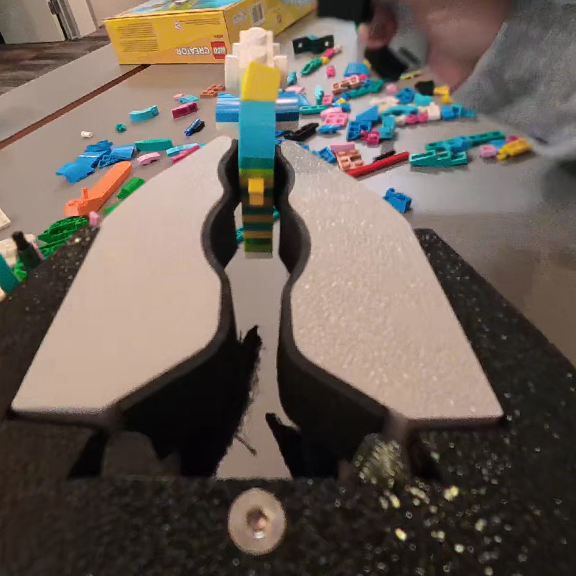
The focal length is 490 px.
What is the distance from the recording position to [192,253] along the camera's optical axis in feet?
0.289

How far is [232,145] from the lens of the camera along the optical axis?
0.115 meters

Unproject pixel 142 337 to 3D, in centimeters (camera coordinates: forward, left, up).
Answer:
(7.5, 2.2, -0.6)

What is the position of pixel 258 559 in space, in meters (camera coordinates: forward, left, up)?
(0.054, 0.003, -0.025)

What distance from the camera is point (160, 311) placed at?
7.9 cm

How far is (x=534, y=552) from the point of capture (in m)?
0.057

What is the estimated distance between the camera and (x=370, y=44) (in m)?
0.251

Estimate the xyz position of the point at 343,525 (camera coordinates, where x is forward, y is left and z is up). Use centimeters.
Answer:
(5.6, -0.5, -2.2)

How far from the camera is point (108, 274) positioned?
3.27 inches

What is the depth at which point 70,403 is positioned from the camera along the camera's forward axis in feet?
0.219

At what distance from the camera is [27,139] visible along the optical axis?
0.442 meters

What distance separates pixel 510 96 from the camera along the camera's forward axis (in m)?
0.239
